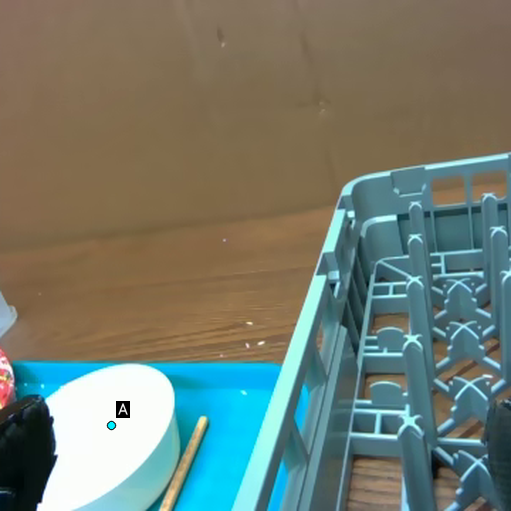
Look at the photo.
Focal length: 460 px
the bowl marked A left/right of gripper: left
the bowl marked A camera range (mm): 305
